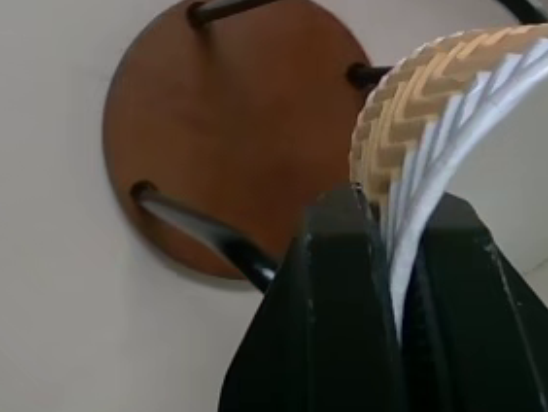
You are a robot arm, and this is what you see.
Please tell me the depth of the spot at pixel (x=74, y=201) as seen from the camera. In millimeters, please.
About 269 mm.
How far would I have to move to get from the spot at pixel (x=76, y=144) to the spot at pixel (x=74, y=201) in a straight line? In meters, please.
About 0.019 m.
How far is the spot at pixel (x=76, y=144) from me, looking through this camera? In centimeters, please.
About 26.6 cm.
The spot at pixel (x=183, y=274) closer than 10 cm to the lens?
No.
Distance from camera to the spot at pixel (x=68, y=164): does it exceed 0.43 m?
No.
